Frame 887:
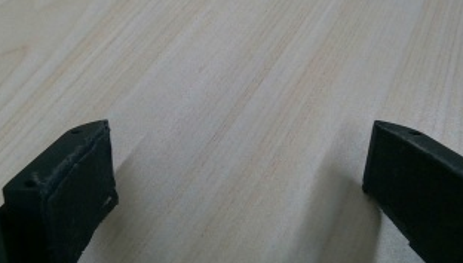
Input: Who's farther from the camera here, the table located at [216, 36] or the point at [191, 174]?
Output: the table located at [216, 36]
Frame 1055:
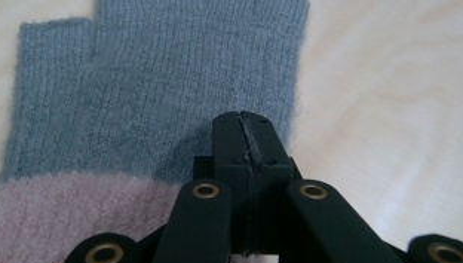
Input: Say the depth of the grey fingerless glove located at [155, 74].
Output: around 108 mm
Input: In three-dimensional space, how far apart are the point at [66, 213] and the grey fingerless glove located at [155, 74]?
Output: around 54 mm
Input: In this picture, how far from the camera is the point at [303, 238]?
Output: around 65 mm
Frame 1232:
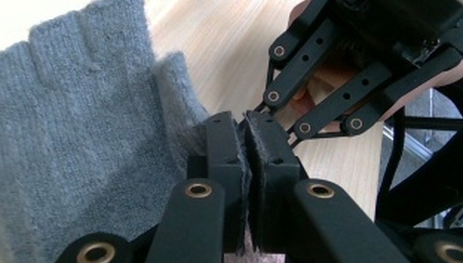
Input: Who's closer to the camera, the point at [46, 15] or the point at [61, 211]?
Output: the point at [61, 211]
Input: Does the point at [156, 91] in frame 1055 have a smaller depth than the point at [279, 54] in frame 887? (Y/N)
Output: Y
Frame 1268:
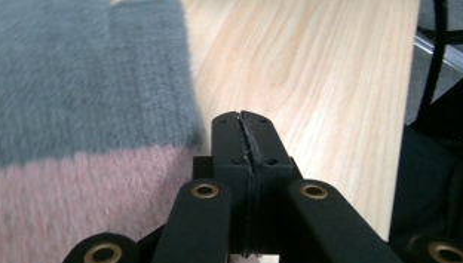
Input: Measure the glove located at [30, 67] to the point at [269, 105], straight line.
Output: around 101 mm
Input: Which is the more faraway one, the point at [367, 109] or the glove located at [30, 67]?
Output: the point at [367, 109]
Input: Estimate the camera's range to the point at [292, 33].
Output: around 170 mm
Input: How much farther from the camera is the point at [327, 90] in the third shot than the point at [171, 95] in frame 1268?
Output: 43 mm
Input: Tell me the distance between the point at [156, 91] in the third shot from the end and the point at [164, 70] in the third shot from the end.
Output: around 9 mm
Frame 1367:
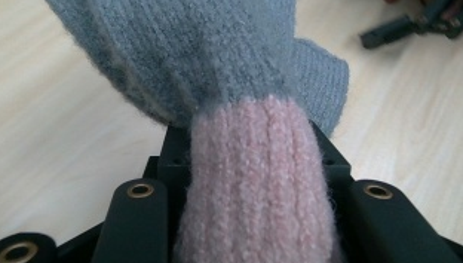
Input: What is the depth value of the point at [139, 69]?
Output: around 93 mm
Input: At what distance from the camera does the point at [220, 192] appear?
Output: around 71 mm
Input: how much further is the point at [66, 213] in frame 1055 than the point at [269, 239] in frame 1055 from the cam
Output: around 21 mm
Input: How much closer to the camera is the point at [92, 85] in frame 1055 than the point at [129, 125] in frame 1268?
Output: 23 mm
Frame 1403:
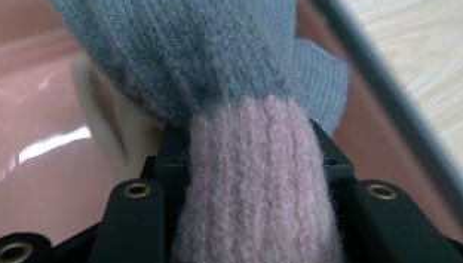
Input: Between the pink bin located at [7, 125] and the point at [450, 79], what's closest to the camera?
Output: the pink bin located at [7, 125]
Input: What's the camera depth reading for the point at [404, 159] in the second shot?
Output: around 132 mm
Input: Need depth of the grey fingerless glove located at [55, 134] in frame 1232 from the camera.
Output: around 126 mm
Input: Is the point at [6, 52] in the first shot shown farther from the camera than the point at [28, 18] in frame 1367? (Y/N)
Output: N
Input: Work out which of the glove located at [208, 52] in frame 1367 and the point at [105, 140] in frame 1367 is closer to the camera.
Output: the glove located at [208, 52] in frame 1367
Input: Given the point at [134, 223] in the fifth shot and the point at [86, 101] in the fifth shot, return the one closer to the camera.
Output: the point at [134, 223] in the fifth shot
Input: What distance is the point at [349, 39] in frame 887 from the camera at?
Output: around 134 mm
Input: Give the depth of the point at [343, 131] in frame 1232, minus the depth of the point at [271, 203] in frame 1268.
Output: 72 mm
